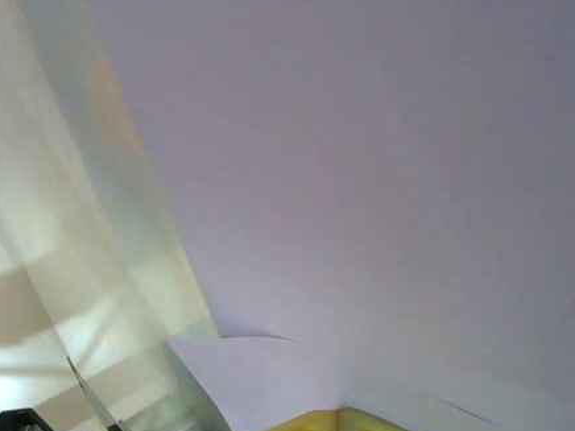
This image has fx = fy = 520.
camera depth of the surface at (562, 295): 0.05 meters
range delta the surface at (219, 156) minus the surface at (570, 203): 0.05 meters
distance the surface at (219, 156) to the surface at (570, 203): 0.06 meters
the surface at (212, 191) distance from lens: 0.10 meters
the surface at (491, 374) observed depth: 0.06 meters
